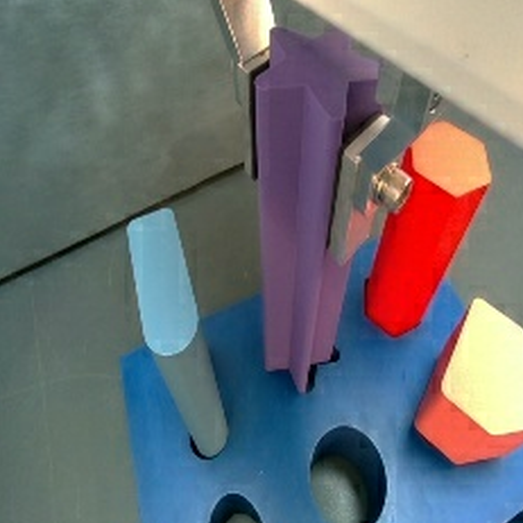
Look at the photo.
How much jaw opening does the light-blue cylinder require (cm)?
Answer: 2 cm
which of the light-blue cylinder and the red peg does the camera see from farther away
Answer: The red peg
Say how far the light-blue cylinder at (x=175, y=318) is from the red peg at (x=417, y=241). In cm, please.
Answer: 12 cm
